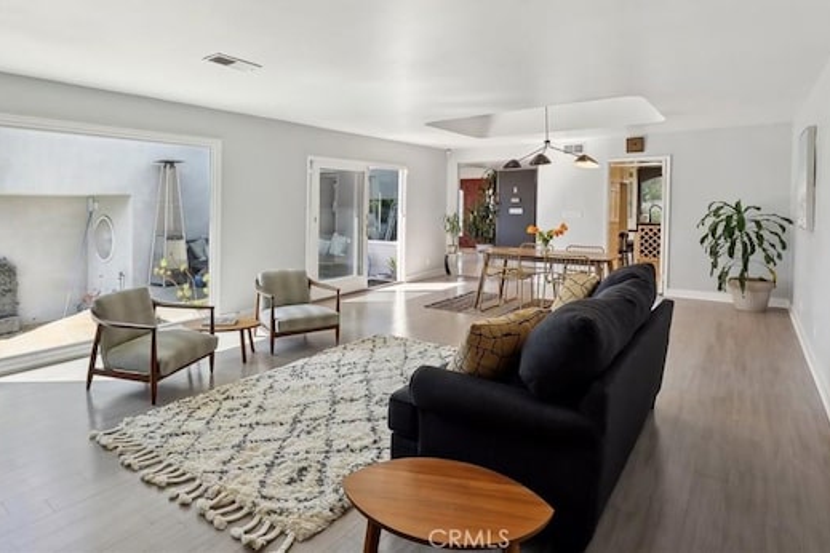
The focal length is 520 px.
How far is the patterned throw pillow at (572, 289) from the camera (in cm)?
364.3
